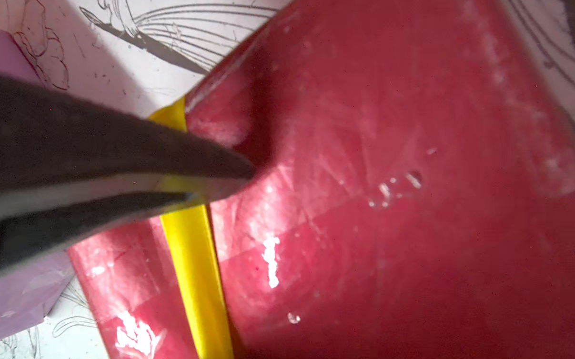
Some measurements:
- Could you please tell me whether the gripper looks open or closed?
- Closed, or nearly so
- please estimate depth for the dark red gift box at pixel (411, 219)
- 0.072 m
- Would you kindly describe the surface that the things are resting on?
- They are on a white surface decorated with black line drawings.
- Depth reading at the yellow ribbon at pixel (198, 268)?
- 0.083 m
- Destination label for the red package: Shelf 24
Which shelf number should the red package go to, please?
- Shelf 24
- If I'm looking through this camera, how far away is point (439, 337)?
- 0.072 m
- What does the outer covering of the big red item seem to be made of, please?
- Shiny wrapping paper or plastic film
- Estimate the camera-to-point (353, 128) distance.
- 0.074 m
